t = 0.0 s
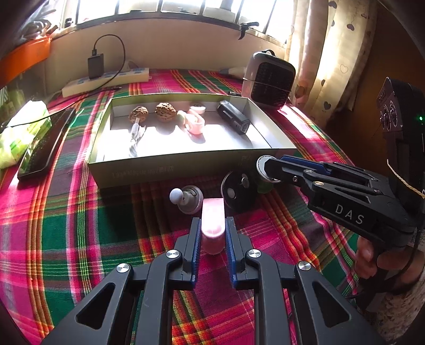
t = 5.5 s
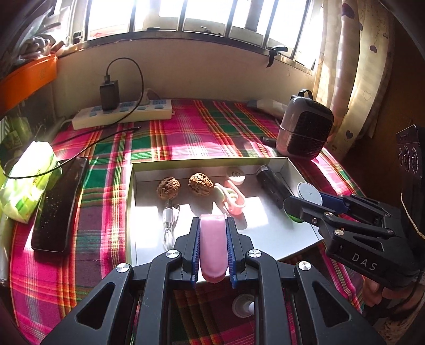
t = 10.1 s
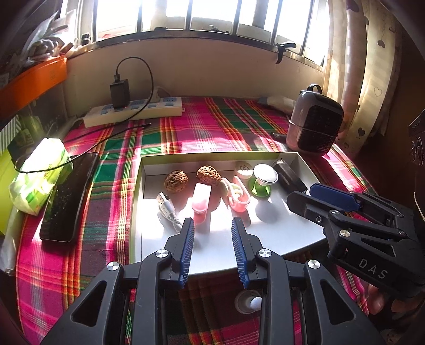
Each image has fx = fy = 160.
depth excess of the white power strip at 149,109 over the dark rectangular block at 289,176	11 cm
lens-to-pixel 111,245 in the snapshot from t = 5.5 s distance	14 cm
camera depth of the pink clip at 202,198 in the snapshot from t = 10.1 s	18 cm
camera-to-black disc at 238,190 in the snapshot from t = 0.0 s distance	15 cm
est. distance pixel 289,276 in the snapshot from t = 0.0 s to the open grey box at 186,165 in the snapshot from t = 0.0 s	13 cm
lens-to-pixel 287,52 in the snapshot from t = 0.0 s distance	42 cm
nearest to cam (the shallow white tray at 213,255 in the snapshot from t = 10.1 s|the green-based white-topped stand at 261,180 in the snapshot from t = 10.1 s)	The shallow white tray
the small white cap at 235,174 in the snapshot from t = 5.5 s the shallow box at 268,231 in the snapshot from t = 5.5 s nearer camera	The shallow box
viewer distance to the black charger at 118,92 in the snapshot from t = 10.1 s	29 cm
